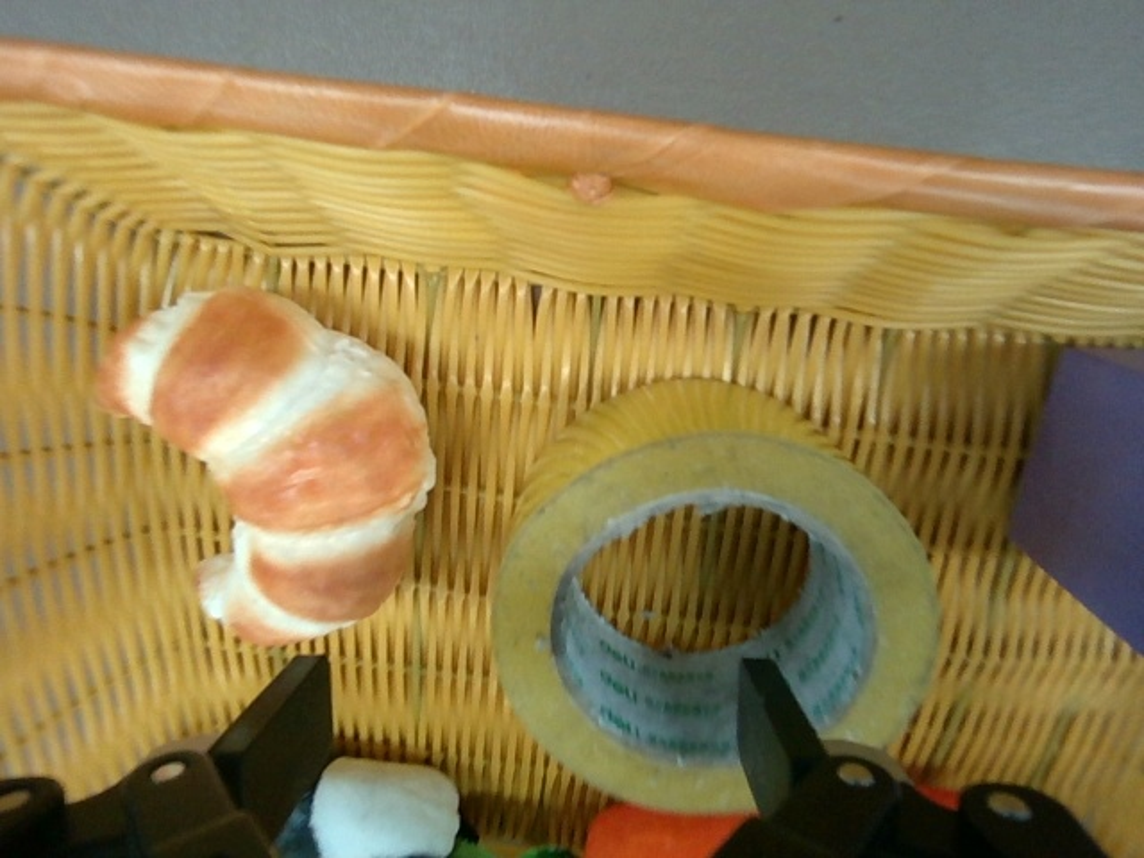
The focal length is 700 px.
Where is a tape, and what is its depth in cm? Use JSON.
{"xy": [637, 715], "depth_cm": 20.2}
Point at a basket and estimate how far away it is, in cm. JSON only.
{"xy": [546, 260], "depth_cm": 18.1}
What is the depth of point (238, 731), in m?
0.118
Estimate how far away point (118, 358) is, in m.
0.171
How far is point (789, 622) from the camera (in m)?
0.221
